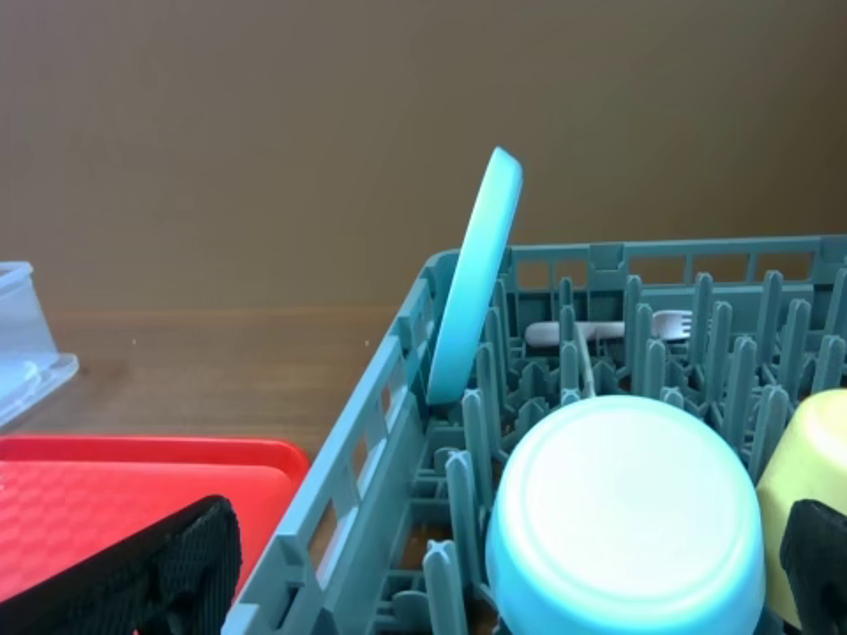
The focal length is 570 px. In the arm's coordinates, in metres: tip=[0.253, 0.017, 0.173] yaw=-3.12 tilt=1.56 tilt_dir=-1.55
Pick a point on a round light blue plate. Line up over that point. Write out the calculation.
Round light blue plate: at (500, 193)
Where the gripper would land: below the image
Gap right in the image: about -0.010 m
Gap up in the image: about 0.254 m
Image right, in the arm's axes = (cos(yaw), sin(yaw)) = (cos(-3.12), sin(-3.12)) = (-1.000, -0.022)
Image up, in the arm's axes = (-sin(yaw), cos(yaw)) = (0.022, -1.000)
Move = gap right * image right + gap up * image up = -0.010 * (-1.000, -0.022) + 0.254 * (0.022, -1.000) = (0.016, -0.254) m
Goal = tip + move = (0.253, 0.017) + (0.016, -0.254) = (0.269, -0.237) m
Length of the move = sqrt(0.016^2 + (-0.254)^2) = 0.255 m
Lined up to begin with (within 0.02 m)? 0.255 >= 0.02, so no
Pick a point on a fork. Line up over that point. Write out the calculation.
Fork: at (671, 323)
Where the gripper would land: below the image
Gap right in the image: about 0.125 m
Gap up in the image: about 0.372 m
Image right, in the arm's axes = (cos(yaw), sin(yaw)) = (cos(-3.12), sin(-3.12)) = (-1.000, -0.022)
Image up, in the arm's axes = (-sin(yaw), cos(yaw)) = (0.022, -1.000)
Move = gap right * image right + gap up * image up = 0.125 * (-1.000, -0.022) + 0.372 * (0.022, -1.000) = (-0.117, -0.375) m
Goal = tip + move = (0.253, 0.017) + (-0.117, -0.375) = (0.136, -0.358) m
Length of the move = sqrt((-0.117)^2 + (-0.375)^2) = 0.393 m
Lined up to begin with (within 0.02 m)? 0.393 >= 0.02, so no
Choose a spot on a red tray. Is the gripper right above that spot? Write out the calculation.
Red tray: at (55, 494)
Where the gripper would land: below the image
Gap right in the image: about -0.323 m
Gap up in the image: about 0.222 m
Image right, in the arm's axes = (cos(yaw), sin(yaw)) = (cos(-3.12), sin(-3.12)) = (-1.000, -0.022)
Image up, in the arm's axes = (-sin(yaw), cos(yaw)) = (0.022, -1.000)
Move = gap right * image right + gap up * image up = -0.323 * (-1.000, -0.022) + 0.222 * (0.022, -1.000) = (0.328, -0.215) m
Goal = tip + move = (0.253, 0.017) + (0.328, -0.215) = (0.581, -0.198) m
Length of the move = sqrt(0.328^2 + (-0.215)^2) = 0.392 m
Lined up (within 0.02 m)? 0.392 >= 0.02, so no
